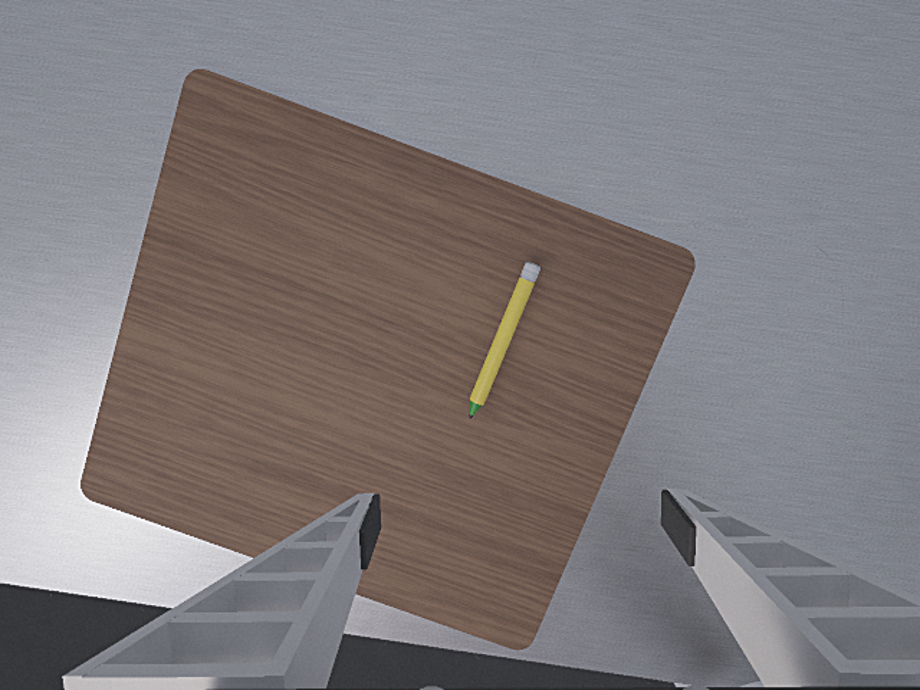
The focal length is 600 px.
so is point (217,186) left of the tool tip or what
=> yep
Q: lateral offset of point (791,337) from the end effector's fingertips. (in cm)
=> 18.7 cm to the right
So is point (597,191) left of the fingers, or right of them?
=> right
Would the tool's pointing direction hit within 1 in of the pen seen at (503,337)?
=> yep
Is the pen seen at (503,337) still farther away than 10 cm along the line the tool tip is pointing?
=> yep
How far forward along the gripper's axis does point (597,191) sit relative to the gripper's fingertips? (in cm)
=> roughly 23.0 cm
